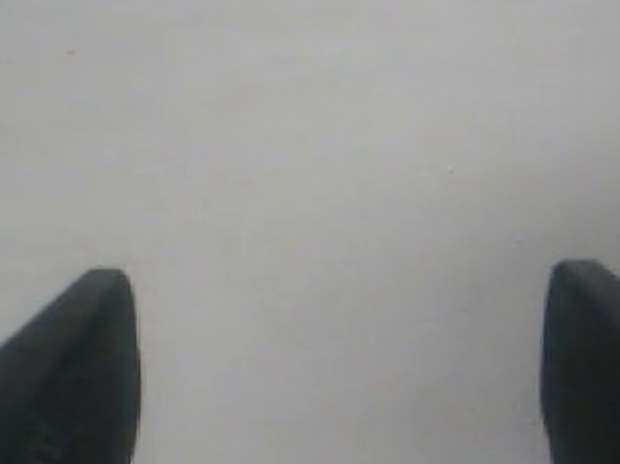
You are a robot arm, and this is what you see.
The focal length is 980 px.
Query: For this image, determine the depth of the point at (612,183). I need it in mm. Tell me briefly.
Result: Measured from the camera, the point at (612,183) is 317 mm away.
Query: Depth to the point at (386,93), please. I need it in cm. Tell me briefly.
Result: The camera is separated from the point at (386,93) by 32.9 cm.
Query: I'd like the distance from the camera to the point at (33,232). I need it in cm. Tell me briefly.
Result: The distance between the lens and the point at (33,232) is 34.4 cm.
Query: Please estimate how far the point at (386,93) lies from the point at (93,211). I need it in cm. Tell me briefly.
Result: As the crow flies, the point at (386,93) to the point at (93,211) is 10.8 cm.
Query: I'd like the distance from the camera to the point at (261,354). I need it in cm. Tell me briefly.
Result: Along the camera's viewing axis, the point at (261,354) is 33.0 cm out.
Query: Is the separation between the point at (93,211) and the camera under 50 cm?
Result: Yes
